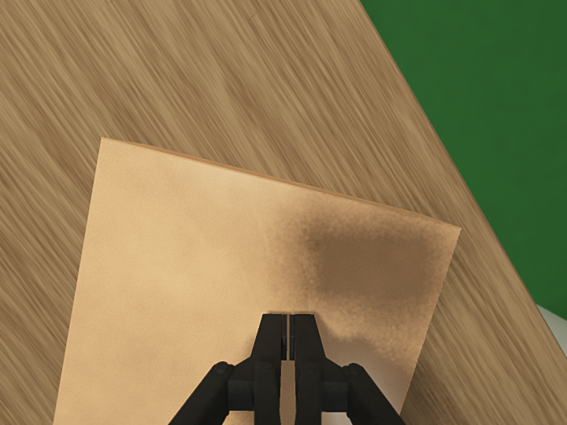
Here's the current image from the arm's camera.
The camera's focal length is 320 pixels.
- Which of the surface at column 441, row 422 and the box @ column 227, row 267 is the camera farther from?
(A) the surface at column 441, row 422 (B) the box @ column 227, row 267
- (A) the surface at column 441, row 422
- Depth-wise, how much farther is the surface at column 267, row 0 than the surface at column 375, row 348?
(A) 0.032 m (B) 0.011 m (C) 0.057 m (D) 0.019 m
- (A) 0.032 m
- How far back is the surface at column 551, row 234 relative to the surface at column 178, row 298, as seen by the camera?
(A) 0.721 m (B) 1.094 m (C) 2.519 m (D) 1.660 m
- (A) 0.721 m
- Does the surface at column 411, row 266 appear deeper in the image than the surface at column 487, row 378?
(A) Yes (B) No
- (B) No
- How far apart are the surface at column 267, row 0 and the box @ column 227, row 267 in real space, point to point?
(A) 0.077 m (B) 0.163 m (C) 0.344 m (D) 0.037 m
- (B) 0.163 m
